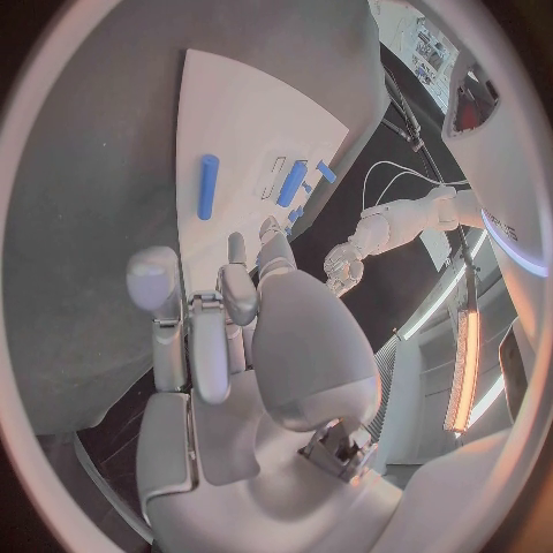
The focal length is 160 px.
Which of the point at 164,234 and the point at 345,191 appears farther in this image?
the point at 345,191

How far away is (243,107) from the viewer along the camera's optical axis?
0.317 feet

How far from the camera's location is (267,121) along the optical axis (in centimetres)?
12.4

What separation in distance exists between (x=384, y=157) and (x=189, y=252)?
823 mm

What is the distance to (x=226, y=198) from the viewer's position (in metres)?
0.165

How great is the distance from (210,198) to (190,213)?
0.103 feet

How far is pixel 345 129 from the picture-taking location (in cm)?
25.8

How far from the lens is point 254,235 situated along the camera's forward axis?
0.990ft

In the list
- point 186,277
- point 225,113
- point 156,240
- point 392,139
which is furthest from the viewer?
point 392,139

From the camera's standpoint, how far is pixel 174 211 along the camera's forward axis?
12.2 centimetres

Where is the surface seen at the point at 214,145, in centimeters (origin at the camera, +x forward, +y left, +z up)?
(10.6, 4.6, 8.6)

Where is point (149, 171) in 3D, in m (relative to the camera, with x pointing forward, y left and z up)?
(0.079, 0.084, 0.059)

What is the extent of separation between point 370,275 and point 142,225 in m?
1.193

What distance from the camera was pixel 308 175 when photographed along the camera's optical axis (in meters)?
0.287

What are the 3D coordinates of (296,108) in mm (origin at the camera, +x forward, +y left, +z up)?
(134, -29, 150)

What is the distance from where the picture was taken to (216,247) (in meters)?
0.221

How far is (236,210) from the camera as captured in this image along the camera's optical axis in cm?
19.7

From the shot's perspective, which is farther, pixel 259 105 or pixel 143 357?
pixel 143 357

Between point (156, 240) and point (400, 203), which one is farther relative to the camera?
point (400, 203)

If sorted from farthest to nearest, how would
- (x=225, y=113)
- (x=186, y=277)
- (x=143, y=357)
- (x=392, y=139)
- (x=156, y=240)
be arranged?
(x=392, y=139), (x=143, y=357), (x=186, y=277), (x=156, y=240), (x=225, y=113)

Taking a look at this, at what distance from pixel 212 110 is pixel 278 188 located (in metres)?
0.156

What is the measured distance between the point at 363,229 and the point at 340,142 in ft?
0.613

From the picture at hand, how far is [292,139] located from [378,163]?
2.240 ft
